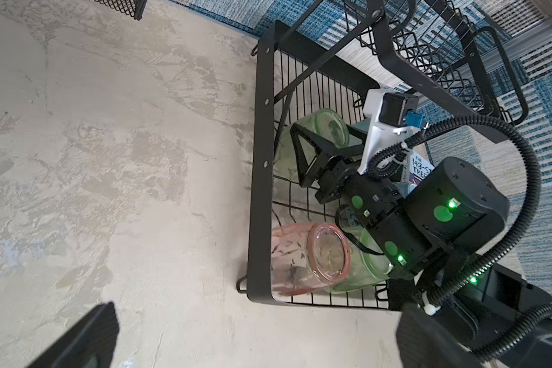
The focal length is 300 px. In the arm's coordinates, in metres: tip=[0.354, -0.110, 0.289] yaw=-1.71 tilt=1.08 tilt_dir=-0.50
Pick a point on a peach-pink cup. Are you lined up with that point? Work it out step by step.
Peach-pink cup: pixel (291, 262)
Going straight down, the gripper lands at: (106, 325)
Offset right in the picture ~ 0.166 m
Offset up in the picture ~ 0.058 m
Picture right, in the arm's axes = (cos(yaw), sin(yaw)) = (cos(-1.71), sin(-1.71)) = (-0.139, -0.990)
Picture up, in the arm's axes = (-sin(yaw), cos(yaw)) = (0.990, -0.139)
Move = offset right * picture right + offset up * picture up = 0.166 * (-0.139, -0.990) + 0.058 * (0.990, -0.139) = (0.034, -0.172) m
Target = tip + move = (0.354, -0.110) + (0.034, -0.172) = (0.388, -0.282) m
Length of the move = sqrt(0.034**2 + (-0.172)**2) = 0.175 m
Lined up (within 0.02 m)? 0.175 >= 0.02, so no
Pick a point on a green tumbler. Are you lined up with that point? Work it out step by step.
Green tumbler: pixel (360, 267)
Going straight down, the gripper lands at: (106, 325)
Offset right in the picture ~ 0.258 m
Offset up in the picture ~ 0.056 m
Picture right, in the arm's axes = (cos(yaw), sin(yaw)) = (cos(-1.71), sin(-1.71)) = (-0.139, -0.990)
Picture up, in the arm's axes = (-sin(yaw), cos(yaw)) = (0.990, -0.139)
Move = offset right * picture right + offset up * picture up = 0.258 * (-0.139, -0.990) + 0.056 * (0.990, -0.139) = (0.020, -0.263) m
Target = tip + move = (0.354, -0.110) + (0.020, -0.263) = (0.374, -0.373) m
Length of the move = sqrt(0.020**2 + (-0.263)**2) = 0.264 m
Lined up (within 0.02 m)? 0.264 >= 0.02, so no
